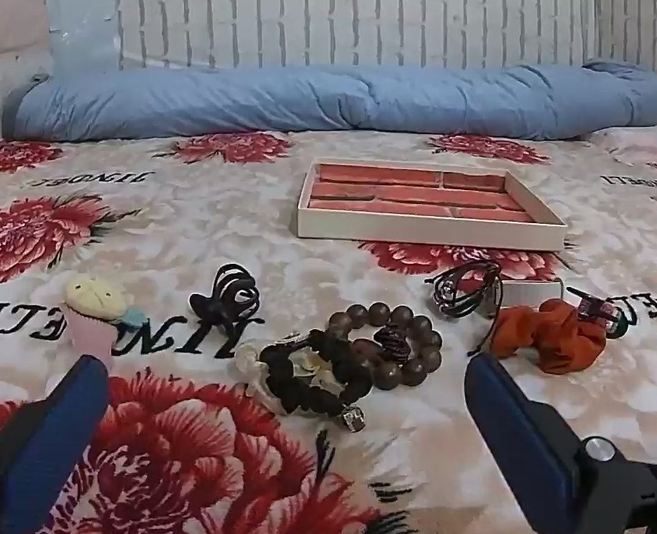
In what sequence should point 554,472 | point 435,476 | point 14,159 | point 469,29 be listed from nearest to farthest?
1. point 554,472
2. point 435,476
3. point 14,159
4. point 469,29

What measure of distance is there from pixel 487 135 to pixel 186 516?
3.632 feet

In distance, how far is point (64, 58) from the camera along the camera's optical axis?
118.0 cm

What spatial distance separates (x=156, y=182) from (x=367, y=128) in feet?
1.871

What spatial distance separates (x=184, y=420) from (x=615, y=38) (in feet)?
5.980

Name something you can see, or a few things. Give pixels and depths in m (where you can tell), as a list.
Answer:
- ice-cream clip [96,314]: 0.298 m
- black bead bracelet [320,373]
- brown bead bracelet [390,345]

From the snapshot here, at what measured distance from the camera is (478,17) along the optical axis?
4.280 feet

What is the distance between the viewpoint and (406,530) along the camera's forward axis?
0.186m

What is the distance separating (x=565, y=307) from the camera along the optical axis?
0.278m

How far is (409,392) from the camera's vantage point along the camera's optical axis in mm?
287

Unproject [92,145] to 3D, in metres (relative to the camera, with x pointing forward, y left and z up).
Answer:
(0.951, 0.593, 0.303)

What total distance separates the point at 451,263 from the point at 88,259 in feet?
1.300

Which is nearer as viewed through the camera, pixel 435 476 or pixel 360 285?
pixel 435 476

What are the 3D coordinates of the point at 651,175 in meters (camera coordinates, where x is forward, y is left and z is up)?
(0.849, -0.819, 0.208)

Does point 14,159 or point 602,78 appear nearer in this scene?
point 14,159

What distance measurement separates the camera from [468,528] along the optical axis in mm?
185

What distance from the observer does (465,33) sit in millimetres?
1330

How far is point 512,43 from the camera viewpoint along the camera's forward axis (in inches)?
53.35
